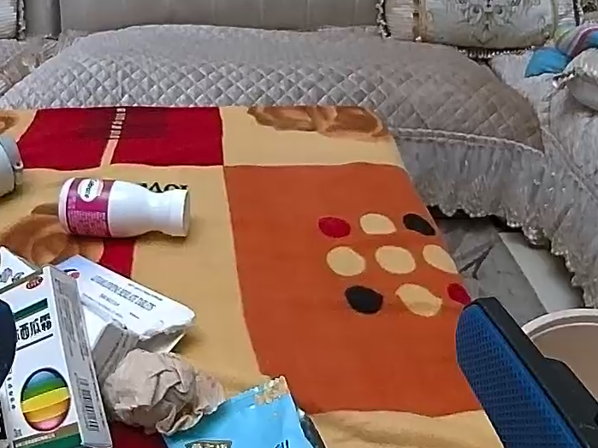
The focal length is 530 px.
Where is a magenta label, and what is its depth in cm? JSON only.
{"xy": [87, 197], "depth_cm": 43.3}
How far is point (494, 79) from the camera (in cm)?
124.3
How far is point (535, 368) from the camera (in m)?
0.079
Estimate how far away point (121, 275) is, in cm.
40.6
